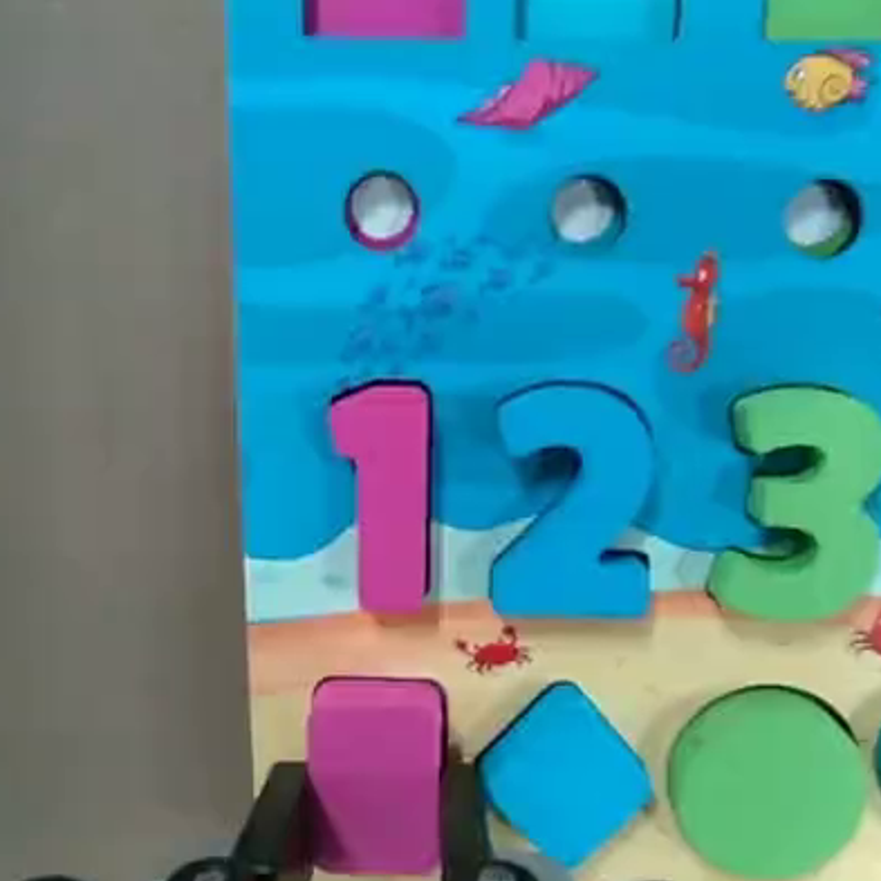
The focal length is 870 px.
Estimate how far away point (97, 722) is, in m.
0.17
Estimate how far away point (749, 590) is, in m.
0.14
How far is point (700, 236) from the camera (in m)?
0.14
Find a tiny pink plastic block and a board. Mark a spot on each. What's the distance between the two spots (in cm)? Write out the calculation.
Tiny pink plastic block: pixel (373, 729), depth ≈ 14.8 cm
Board: pixel (687, 314), depth ≈ 14.1 cm
Difference in the image plane ≈ 8.6 cm
Depth difference = 14.8 - 14.1 = 0.7 cm
Distance = √(difference in the image plane² + depth difference²) = √(8.6² + 0.7²) = 8.6 cm
